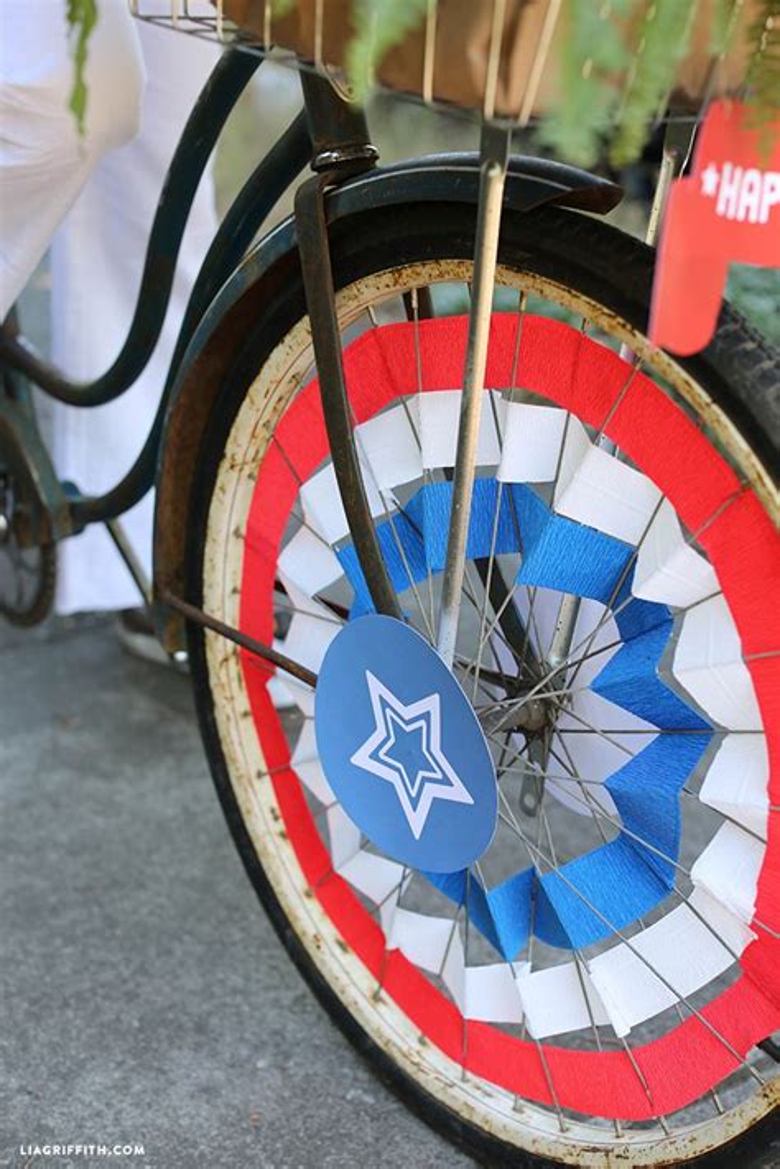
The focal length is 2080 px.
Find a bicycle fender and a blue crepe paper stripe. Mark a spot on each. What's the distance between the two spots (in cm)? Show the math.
Bicycle fender: at (273, 272), depth ≈ 128.6 cm
Blue crepe paper stripe: at (621, 683), depth ≈ 120.2 cm
Difference across the image ≈ 32.4 cm
Depth difference = 128.6 - 120.2 = 8.4 cm
Total distance = √(difference across the image² + depth difference²) = √(32.4² + 8.4²) = 33.5 cm
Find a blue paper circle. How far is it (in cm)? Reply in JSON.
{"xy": [403, 748], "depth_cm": 120.9}
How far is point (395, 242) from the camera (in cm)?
120.3
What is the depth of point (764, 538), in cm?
109.6
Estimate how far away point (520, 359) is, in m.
1.186
